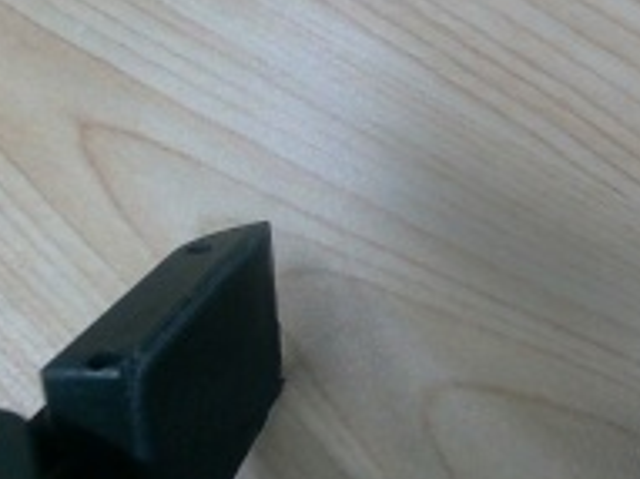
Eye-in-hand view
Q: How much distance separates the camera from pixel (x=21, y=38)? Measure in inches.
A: 5.8
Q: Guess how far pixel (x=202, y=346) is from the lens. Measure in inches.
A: 3.0
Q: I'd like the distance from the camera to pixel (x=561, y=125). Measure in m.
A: 0.117
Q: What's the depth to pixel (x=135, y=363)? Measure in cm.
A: 6.5
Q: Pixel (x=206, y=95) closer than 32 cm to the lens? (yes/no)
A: Yes
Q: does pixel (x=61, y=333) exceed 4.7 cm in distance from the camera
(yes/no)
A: Yes
